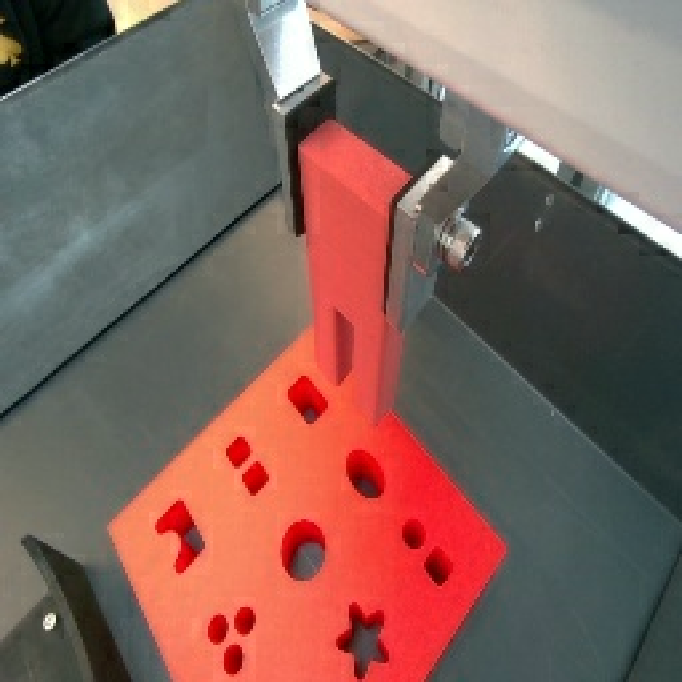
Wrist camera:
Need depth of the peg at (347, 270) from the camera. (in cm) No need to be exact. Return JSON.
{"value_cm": 14}
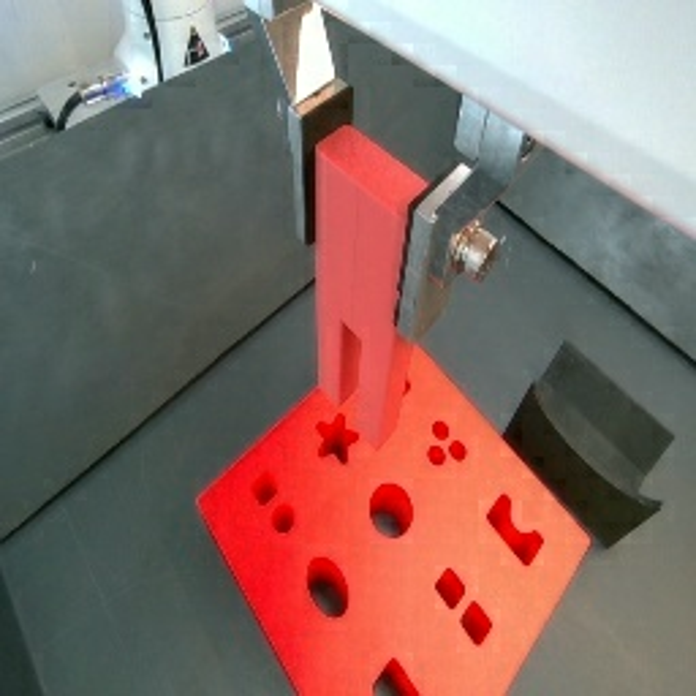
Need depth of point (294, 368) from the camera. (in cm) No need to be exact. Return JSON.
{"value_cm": 46}
